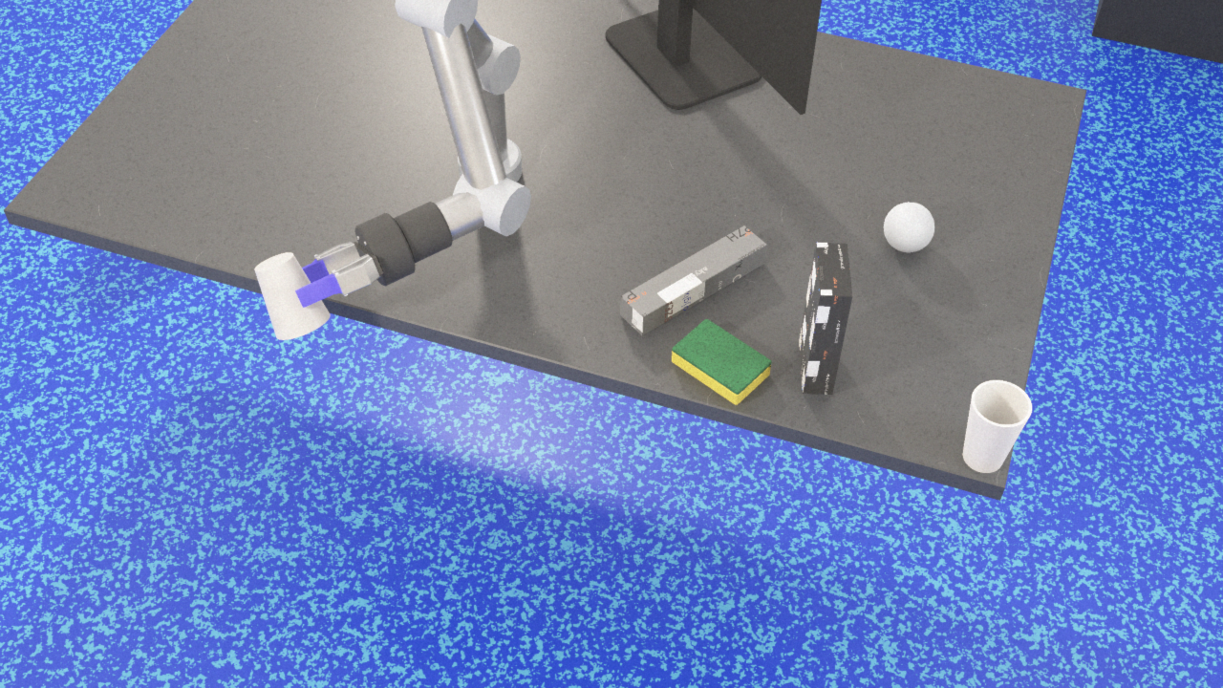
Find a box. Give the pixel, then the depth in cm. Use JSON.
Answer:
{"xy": [825, 317], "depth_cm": 165.3}

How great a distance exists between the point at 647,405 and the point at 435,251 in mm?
1012

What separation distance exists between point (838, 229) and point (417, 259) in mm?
585

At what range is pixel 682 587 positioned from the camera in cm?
244.8

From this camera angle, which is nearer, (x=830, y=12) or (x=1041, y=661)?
(x=1041, y=661)

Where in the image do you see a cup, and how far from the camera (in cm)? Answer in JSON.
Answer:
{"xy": [989, 436], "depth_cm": 162.4}

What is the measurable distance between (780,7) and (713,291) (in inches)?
15.23

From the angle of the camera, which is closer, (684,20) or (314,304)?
(314,304)

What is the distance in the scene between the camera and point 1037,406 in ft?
8.91

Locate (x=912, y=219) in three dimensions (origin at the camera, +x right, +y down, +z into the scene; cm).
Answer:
(39.6, -16.4, 187.4)

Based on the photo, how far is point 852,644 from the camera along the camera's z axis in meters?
2.38

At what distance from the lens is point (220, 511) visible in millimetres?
2538

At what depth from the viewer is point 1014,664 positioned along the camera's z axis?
2359 mm

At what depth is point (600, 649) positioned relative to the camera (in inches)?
93.25

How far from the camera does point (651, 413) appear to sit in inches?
106.05

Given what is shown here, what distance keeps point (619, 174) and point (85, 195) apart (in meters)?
0.74

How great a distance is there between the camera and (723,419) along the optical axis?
5.774 feet

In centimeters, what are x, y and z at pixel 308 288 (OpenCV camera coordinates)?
(-35.8, -6.6, 168.7)
